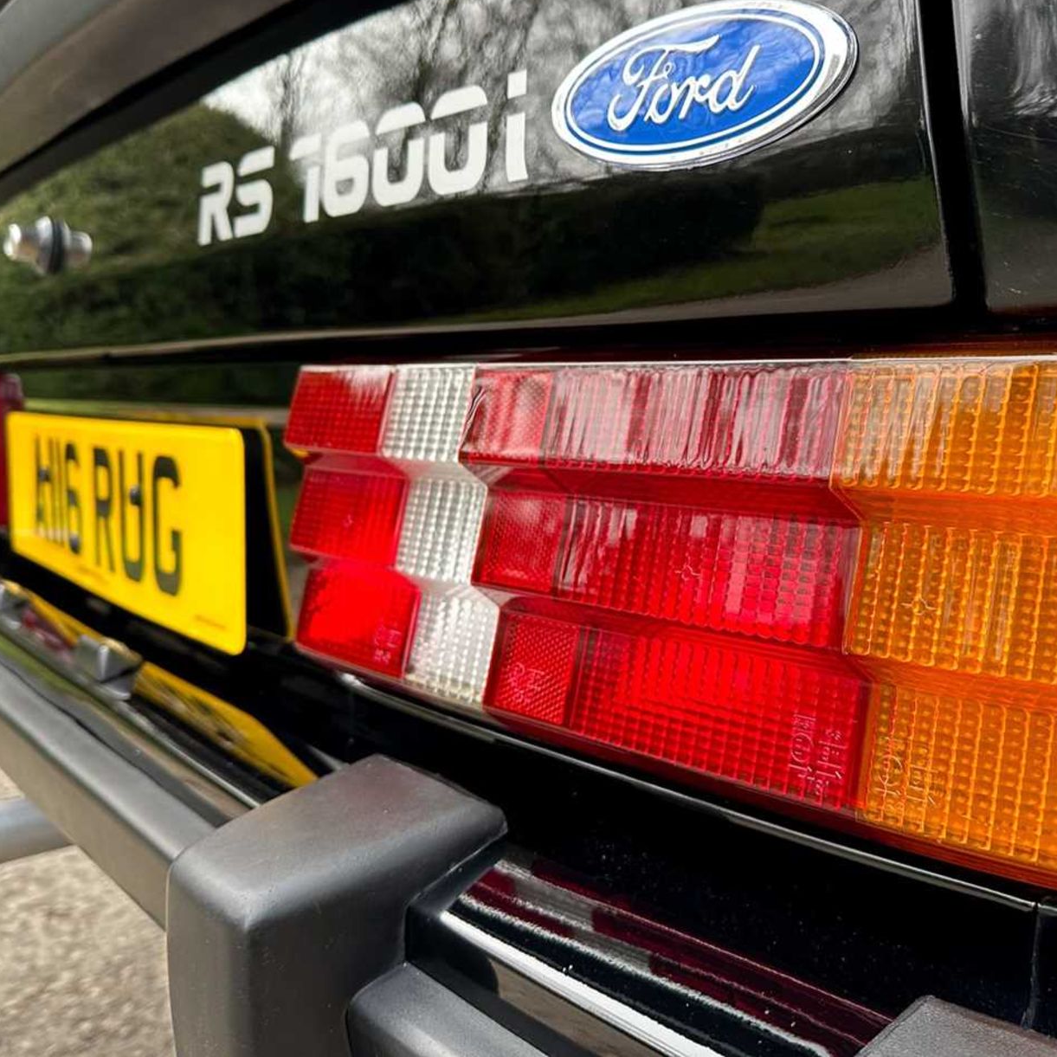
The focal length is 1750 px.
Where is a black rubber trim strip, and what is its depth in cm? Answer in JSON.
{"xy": [54, 755], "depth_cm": 93.0}
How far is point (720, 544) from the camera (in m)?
0.645
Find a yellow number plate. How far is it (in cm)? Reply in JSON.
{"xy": [136, 516], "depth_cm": 99.7}
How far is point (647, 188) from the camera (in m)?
0.666
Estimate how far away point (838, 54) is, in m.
0.608
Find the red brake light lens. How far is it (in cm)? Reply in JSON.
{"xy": [879, 589], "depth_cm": 60.3}
